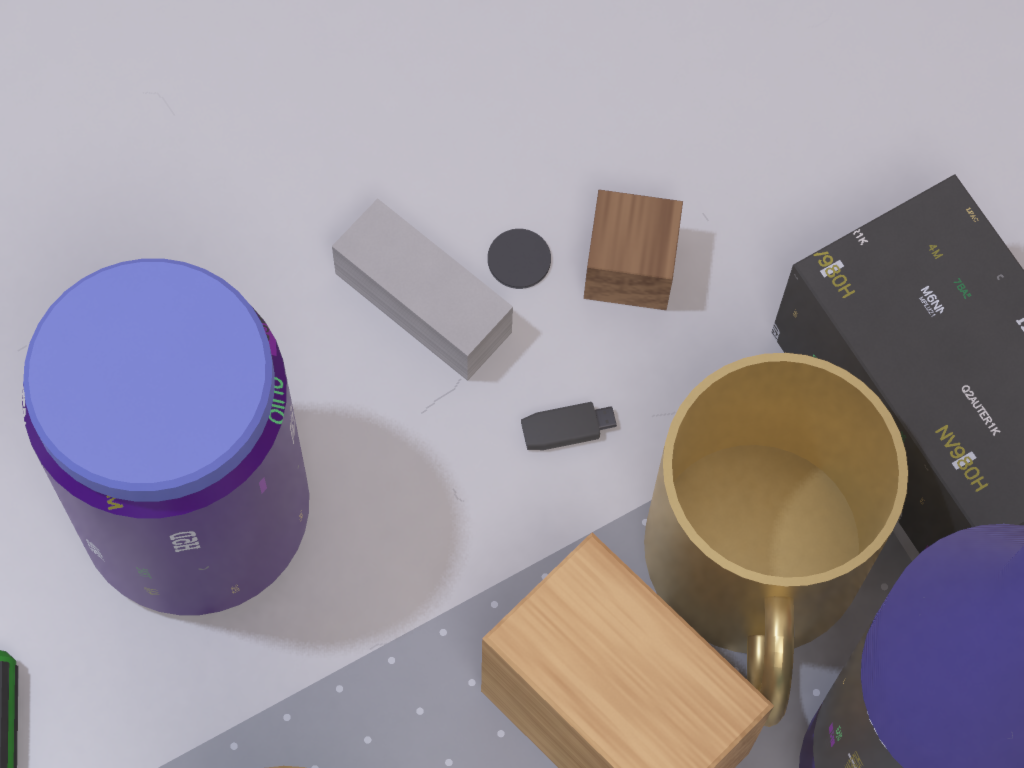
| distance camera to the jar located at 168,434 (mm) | 778 |
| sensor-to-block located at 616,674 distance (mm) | 821 |
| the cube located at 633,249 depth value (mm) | 927 |
